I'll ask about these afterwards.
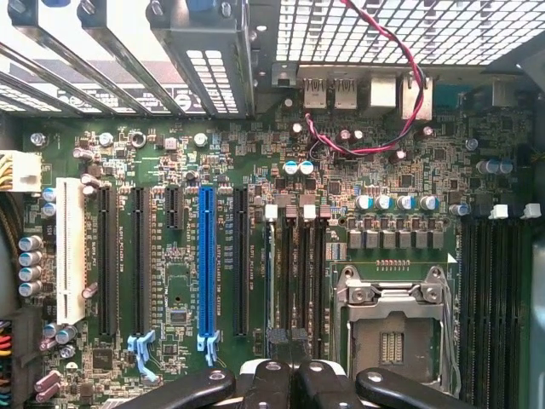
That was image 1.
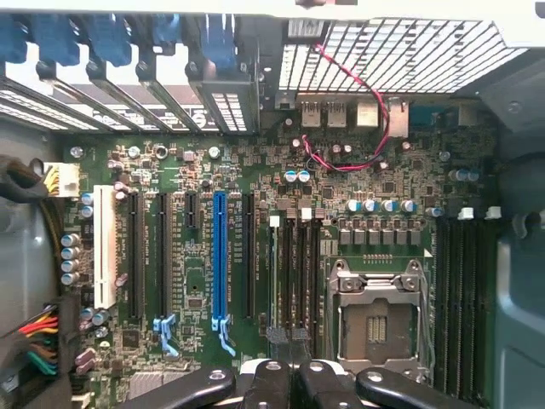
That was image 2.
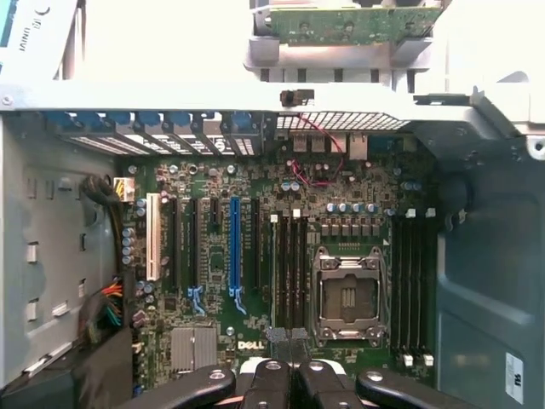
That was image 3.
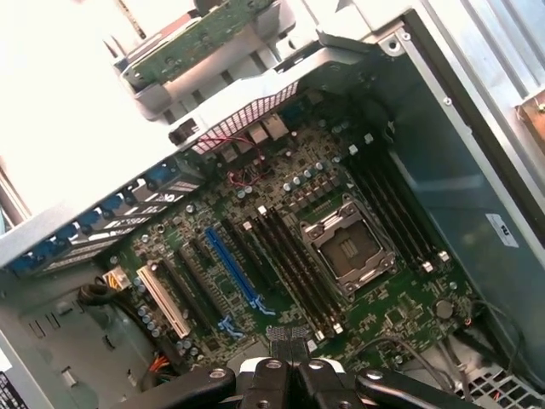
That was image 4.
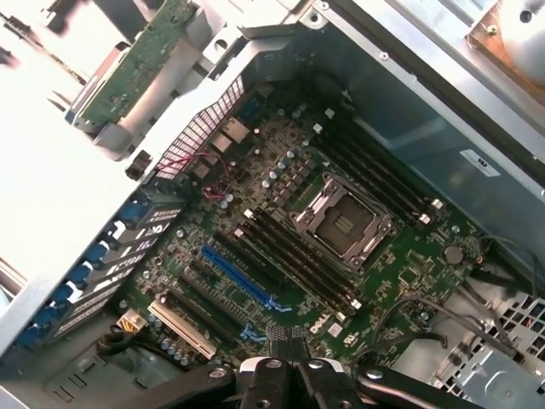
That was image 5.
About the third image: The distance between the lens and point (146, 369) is 34.2 cm.
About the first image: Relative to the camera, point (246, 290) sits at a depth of 20.6 cm.
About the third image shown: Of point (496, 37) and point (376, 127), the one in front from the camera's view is point (376, 127).
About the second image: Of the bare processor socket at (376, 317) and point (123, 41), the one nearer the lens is point (123, 41).
